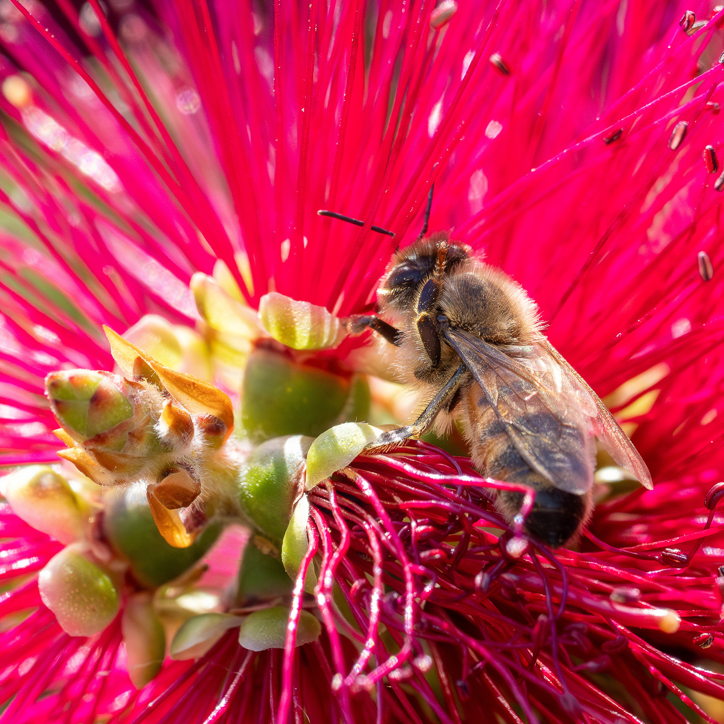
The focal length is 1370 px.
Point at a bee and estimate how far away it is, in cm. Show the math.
Position in the image: (496, 383)
Endpoints: (397, 250), (589, 514)
Size in pixels = sqrt((589 - 397)^2 + (514 - 250)^2) = 326 px
Actual size: about 1.2 cm
Depth = focal length * actual size / size in pixels = 1370 * 1.2 / 326 = 5.0 cm
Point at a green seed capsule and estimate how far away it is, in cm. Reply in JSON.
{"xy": [295, 398], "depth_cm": 5.7}
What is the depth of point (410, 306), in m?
0.054
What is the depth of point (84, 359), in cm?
6.3
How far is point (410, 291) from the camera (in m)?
0.054
